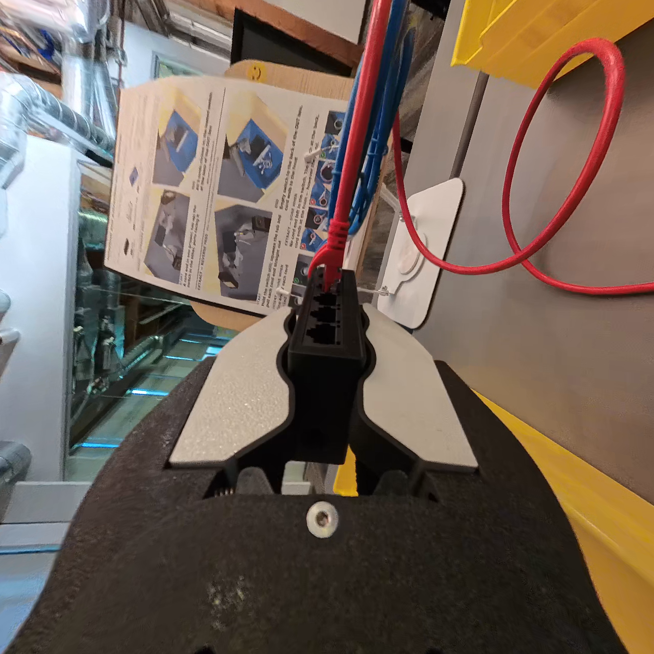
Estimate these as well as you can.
Input: How far away from the viewer does the yellow bin @ (580, 495) sit?
Output: Its depth is about 146 mm.
Input: Does the grey table @ (552, 354) appear deeper in the image than the instruction sheet @ (219, 191)? Reply YES or NO.
Output: NO
Input: How far is the spot at (416, 79) beyond the spot at (233, 89) as seen from the camera?
Output: That's about 1819 mm.
Input: Can you tell me which is farther away, the black switch @ (327, 357) or the spot at (558, 117)?
Output: It's the spot at (558, 117).
Input: Tell me the distance from the camera to the spot at (295, 1).
Output: Depth: 3659 mm.
Input: how far between the black switch @ (327, 357) and the grey table @ (552, 354)
Output: Close to 249 mm.
Input: Who's farther from the camera here, the spot at (458, 580) or the spot at (634, 541)?
Output: The spot at (634, 541) is further.
